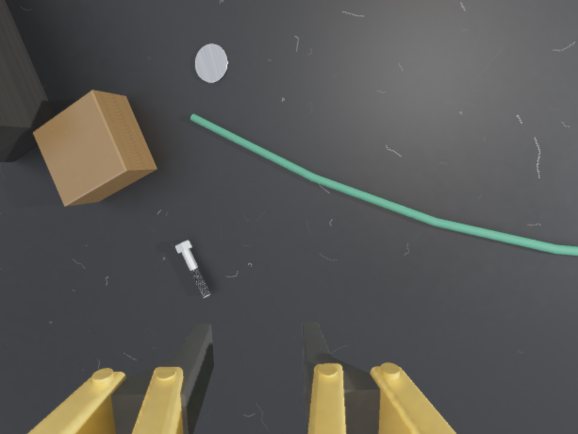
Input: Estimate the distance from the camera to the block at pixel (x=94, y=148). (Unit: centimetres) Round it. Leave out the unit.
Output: 24
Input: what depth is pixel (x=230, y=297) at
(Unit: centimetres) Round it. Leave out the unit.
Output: 26
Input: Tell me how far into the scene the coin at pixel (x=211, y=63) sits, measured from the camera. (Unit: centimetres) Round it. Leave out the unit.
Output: 24
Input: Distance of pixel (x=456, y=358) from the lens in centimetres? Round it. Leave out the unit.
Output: 22
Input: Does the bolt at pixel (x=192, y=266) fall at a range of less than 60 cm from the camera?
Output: Yep.
